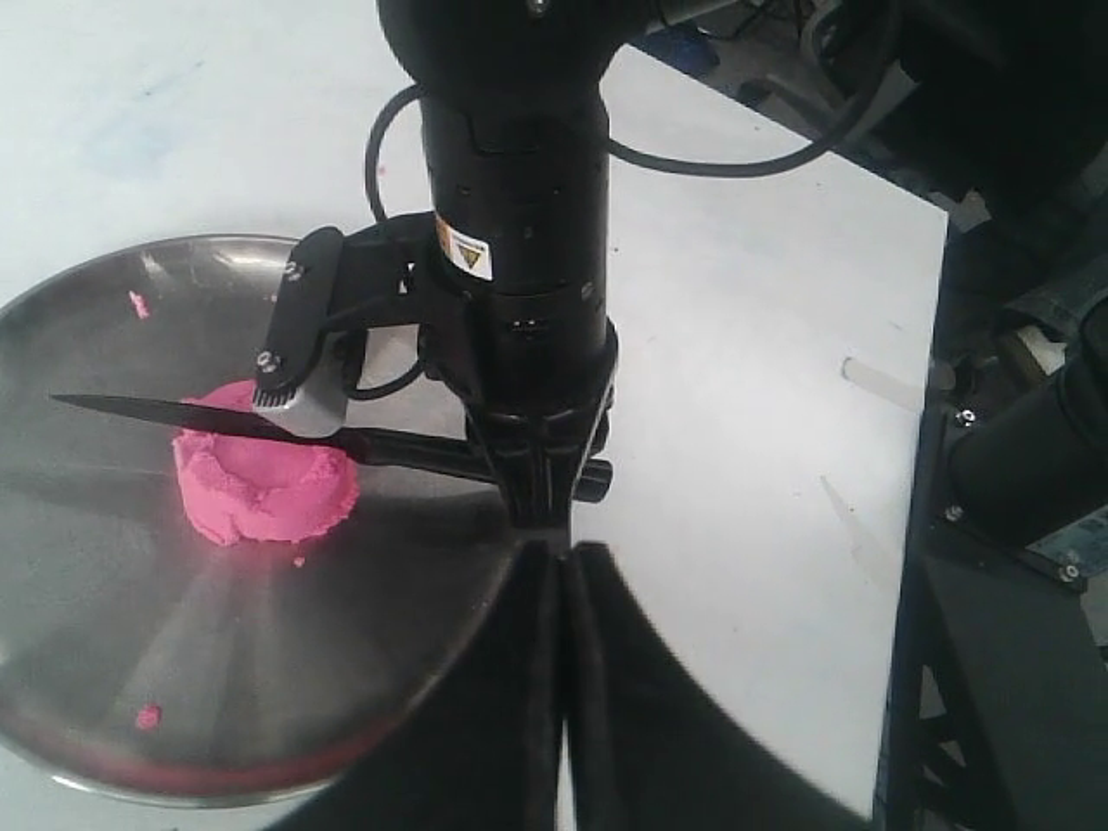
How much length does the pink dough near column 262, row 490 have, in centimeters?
7 centimeters.
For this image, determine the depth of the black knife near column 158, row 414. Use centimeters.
36 centimeters.
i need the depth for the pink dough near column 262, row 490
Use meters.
0.34 meters.
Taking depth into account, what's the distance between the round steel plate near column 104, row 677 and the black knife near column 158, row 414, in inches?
4 inches.
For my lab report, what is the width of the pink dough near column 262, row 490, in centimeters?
4 centimeters.
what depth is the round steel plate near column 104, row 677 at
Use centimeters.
31 centimeters.
